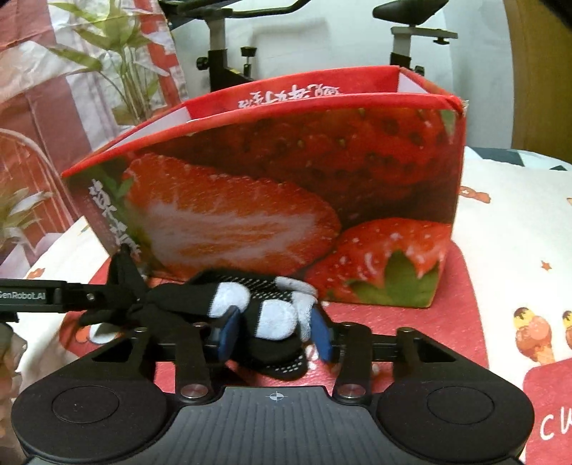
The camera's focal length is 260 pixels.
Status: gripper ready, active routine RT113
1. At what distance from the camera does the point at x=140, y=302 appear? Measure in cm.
It's 18.2 cm away.
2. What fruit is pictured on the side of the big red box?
Strawberries
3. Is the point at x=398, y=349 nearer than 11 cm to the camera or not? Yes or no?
yes
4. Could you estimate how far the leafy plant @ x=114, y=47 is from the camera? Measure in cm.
Estimated at 43.0 cm.
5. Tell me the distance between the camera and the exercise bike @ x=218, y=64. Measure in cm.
It's 71.6 cm away.
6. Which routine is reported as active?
RT113
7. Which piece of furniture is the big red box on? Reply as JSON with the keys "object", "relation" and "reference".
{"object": "big red box", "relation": "on", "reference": "table"}
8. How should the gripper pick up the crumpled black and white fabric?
Pinch a raised fold and lift gently
